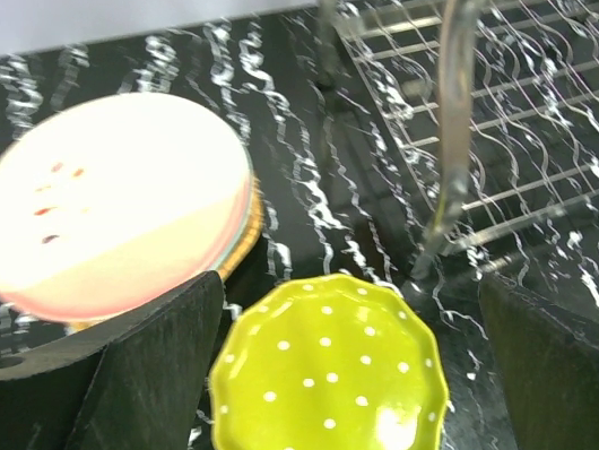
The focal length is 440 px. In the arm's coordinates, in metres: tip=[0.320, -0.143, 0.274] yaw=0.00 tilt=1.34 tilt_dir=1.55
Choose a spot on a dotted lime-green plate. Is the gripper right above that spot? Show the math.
Dotted lime-green plate: pixel (329, 391)
Spot straight below the gripper: (333, 387)
Error right in the image ≈ -0.003 m
Error up in the image ≈ -0.004 m
Image right, in the arm's axes = (cos(yaw), sin(yaw)) = (cos(0.00), sin(0.00)) = (1.000, 0.000)
Image up, in the arm's axes = (-sin(yaw), cos(yaw)) = (0.000, 1.000)
Move = error right * image right + error up * image up = -0.003 * (1.000, 0.000) + (-0.004) * (0.000, 1.000) = (-0.003, -0.004) m
Goal = tip + move = (0.320, -0.143) + (-0.003, -0.004) = (0.317, -0.147) m
Length of the move = sqrt((-0.003)^2 + (-0.004)^2) = 0.005 m
Lined up (within 0.02 m)? 0.005 < 0.02, so yes
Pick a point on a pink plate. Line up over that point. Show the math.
Pink plate: pixel (123, 193)
Spot straight below the gripper: (333, 387)
Error right in the image ≈ -0.176 m
Error up in the image ≈ 0.134 m
Image right, in the arm's axes = (cos(yaw), sin(yaw)) = (cos(0.00), sin(0.00)) = (1.000, 0.000)
Image up, in the arm's axes = (-sin(yaw), cos(yaw)) = (0.000, 1.000)
Move = error right * image right + error up * image up = -0.176 * (1.000, 0.000) + 0.134 * (0.000, 1.000) = (-0.176, 0.134) m
Goal = tip + move = (0.320, -0.143) + (-0.176, 0.134) = (0.144, -0.009) m
Length of the move = sqrt((-0.176)^2 + 0.134^2) = 0.221 m
Lined up before moving (within 0.02 m)? 0.221 >= 0.02, so no
